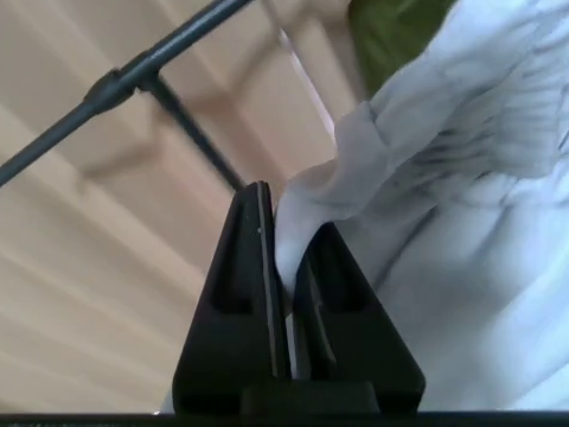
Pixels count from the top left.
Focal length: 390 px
Operator: what's the real distance the point at 147,339 to the point at 71,279
(in m) Reply in plain English.
Robot: ~0.315 m
Operator: please estimate depth for the point at 147,339
(in m) Reply in plain English.
Robot: Maybe 1.037 m.
Operator: What's the distance to the point at 101,259 from the camera position, in m? Reply in plain English.
Robot: Its depth is about 0.827 m.
Operator: Estimate the camera's range to the point at 71,279. (in m) Reply in plain English.
Robot: Depth: 0.814 m.
Operator: Checking: how far is the point at 250,139 from my camera right now, in m? Reply in plain English.
Robot: It's about 0.760 m away.
